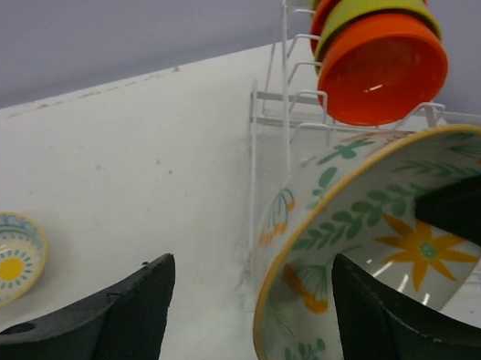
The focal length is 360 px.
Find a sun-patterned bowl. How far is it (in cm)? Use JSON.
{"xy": [9, 245], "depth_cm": 45.9}
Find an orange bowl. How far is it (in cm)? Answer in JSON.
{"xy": [384, 67], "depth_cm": 32.9}
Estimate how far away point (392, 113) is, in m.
0.350
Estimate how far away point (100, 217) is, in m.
0.513
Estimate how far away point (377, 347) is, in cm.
9.4
